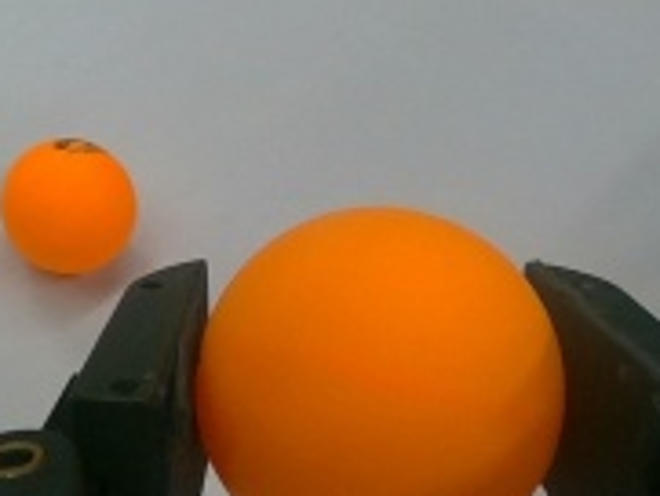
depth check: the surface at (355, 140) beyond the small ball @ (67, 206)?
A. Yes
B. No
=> A. Yes
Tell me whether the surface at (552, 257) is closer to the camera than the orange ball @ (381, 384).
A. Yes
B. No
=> B. No
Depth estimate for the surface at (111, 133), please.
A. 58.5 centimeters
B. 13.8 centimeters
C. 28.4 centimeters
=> C. 28.4 centimeters
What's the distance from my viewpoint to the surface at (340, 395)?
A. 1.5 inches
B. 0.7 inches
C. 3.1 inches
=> C. 3.1 inches
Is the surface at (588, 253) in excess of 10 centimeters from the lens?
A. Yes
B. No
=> A. Yes
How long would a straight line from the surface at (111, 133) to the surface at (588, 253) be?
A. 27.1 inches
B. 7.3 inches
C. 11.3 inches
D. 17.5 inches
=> B. 7.3 inches
